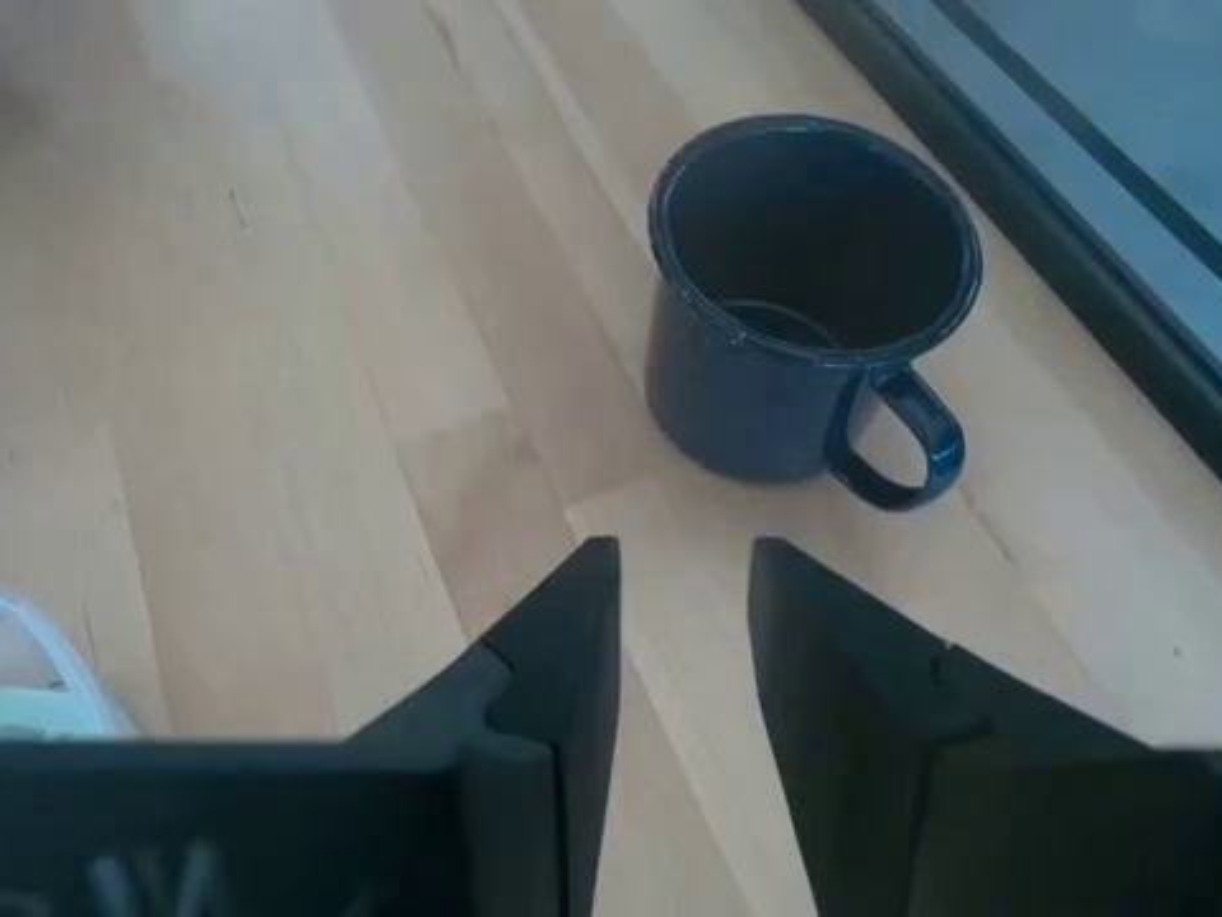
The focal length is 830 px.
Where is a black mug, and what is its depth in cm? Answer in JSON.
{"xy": [810, 291], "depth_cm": 32.3}
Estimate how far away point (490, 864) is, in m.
0.04
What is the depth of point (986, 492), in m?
0.31
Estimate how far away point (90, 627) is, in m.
0.27
